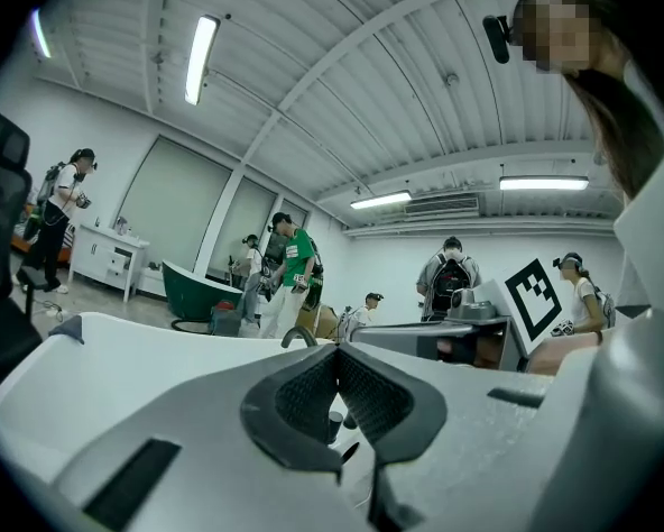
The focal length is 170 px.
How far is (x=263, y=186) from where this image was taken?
10.060 ft

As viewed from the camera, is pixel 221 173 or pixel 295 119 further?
pixel 221 173

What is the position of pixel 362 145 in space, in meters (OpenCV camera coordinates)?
(0.417, -1.633, 1.975)

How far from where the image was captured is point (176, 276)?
5.549 feet

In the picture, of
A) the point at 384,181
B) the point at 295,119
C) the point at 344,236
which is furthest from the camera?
the point at 344,236

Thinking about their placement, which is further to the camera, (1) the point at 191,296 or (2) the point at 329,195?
(2) the point at 329,195

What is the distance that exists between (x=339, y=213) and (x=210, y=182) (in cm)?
283.5

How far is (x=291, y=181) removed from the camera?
317.3 centimetres

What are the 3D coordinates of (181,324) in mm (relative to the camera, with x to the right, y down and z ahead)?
(-1845, 736, 1622)

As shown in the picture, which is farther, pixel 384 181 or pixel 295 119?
pixel 384 181

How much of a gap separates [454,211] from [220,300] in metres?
3.882

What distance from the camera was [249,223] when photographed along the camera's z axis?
119.26 inches

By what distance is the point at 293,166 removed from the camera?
2766 millimetres

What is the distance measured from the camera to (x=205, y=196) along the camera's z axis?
7.945 feet

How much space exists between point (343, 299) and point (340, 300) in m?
0.131

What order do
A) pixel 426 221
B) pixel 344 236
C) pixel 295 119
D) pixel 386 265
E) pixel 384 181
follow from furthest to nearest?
pixel 344 236 → pixel 386 265 → pixel 426 221 → pixel 384 181 → pixel 295 119

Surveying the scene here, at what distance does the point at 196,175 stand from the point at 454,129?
3.810m

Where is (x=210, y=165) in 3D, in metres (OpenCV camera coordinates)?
(-2.173, -1.776, 2.359)

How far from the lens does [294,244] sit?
1.754m

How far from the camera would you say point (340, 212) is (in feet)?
13.169

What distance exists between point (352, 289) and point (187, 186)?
4068 millimetres

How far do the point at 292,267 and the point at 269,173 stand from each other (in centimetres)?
223.9

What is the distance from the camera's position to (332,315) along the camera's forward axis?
281.8 cm
